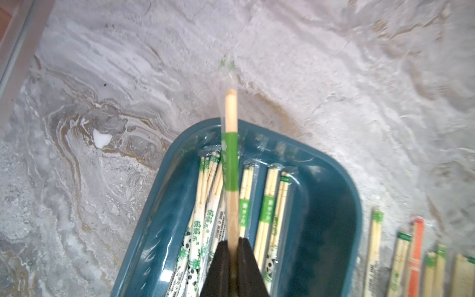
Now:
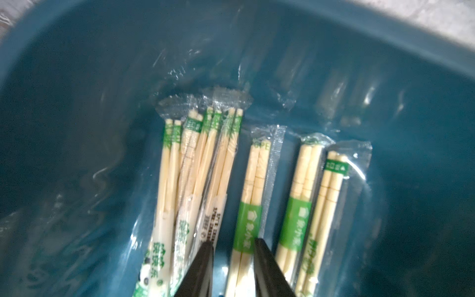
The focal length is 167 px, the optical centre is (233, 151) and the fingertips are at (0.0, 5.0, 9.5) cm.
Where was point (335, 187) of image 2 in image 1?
[285, 189]
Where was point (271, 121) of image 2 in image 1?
[253, 157]
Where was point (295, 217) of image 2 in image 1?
[266, 205]
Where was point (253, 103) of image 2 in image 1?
[244, 148]
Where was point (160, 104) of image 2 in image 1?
[199, 150]
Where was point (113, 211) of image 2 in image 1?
[172, 205]
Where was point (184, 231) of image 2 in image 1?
[210, 215]
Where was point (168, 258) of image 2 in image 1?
[202, 230]
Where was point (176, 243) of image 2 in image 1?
[205, 222]
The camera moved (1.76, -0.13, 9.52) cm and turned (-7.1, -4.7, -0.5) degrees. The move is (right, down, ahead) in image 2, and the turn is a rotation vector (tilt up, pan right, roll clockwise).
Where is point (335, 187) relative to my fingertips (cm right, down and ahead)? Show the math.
Same point in image 1: (285, 189)
Lens distortion: small
Without the rotation = (285, 189) rotated by (7.1, 4.7, 0.5) degrees = (299, 169)
Parallax in x = 299 − 335 = -36 px
Pixels from centre = 299 − 233 = 66 px
Depth = (focal length × move right − pixels from centre × move ahead) / parallax = (167 × 1.76 − 66 × 9.52) / (-36) = (293.92 − 628.32) / (-36) = -334.4 / (-36) = 9.3 cm
Right of the camera = (x − centre x) × depth / focal length = (335 − 233) × 9.3 / 167 = 5.7 cm
Down from the camera = (y − centre y) × depth / focal length = (187 − 151) × 9.3 / 167 = 2.0 cm
Offset = (right, down, depth) − fingertips = (5.7, 2.0, 9.3) − (0.0, 5.0, 9.5) = (5.7, -3.0, -0.2) cm
Is that point where the fingertips would close? no
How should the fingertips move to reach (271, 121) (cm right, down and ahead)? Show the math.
Same point in image 1: (253, 157)
Lens distortion: small, but non-square pixels can throw off triangulation
Estimated depth ≈ 9.5 cm
Right of the camera = (x − centre x) × depth / focal length = (271 − 233) × 9.5 / 167 = 2.2 cm
Down from the camera = (y − centre y) × depth / focal length = (121 − 151) × 9.5 / 167 = -1.7 cm
Offset = (right, down, depth) − fingertips = (2.2, -1.7, 9.5) − (0.0, 5.0, 9.5) = (2.2, -6.7, 0.0) cm
Is that point where the fingertips would close? no
